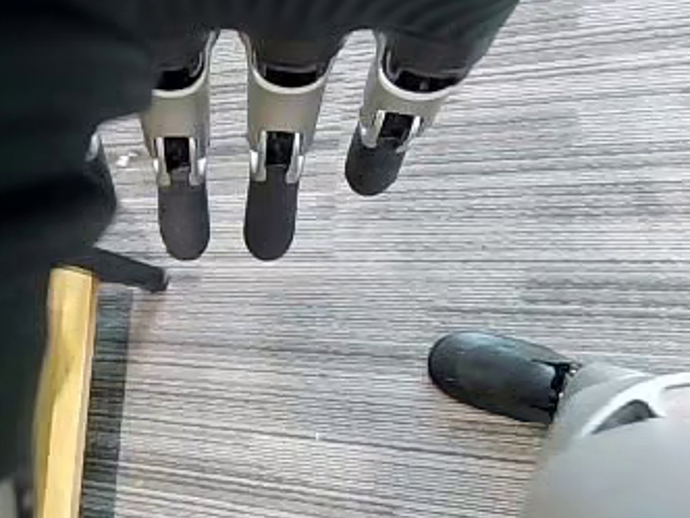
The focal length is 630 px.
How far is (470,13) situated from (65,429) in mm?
585

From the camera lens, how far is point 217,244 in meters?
0.662

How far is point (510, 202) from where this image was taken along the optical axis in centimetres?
60.6

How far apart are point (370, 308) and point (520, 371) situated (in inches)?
5.59

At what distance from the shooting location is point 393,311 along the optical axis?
24.15 inches

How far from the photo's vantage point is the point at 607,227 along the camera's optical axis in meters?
0.585

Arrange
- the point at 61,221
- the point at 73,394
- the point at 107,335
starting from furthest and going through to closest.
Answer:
the point at 107,335
the point at 73,394
the point at 61,221

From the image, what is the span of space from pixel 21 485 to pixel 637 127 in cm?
61.4

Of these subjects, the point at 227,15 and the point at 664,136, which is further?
the point at 664,136

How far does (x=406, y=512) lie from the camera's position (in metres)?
0.584

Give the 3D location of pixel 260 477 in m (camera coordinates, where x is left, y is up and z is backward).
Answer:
(0.084, -0.218, -0.617)

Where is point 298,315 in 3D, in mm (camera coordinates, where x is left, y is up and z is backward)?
(48, -56, -633)

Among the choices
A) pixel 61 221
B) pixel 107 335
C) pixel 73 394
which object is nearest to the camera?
pixel 61 221

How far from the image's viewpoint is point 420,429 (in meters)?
0.592

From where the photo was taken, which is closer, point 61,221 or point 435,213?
point 61,221

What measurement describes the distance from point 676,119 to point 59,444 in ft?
2.016

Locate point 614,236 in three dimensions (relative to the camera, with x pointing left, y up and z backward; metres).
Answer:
(-0.223, 0.019, -0.583)

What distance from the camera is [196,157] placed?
0.474 feet

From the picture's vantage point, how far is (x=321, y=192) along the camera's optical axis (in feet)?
2.116

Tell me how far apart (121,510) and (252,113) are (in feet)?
2.055

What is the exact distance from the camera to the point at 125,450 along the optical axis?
651 millimetres

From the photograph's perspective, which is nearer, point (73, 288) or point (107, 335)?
point (73, 288)

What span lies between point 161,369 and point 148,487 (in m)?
0.127
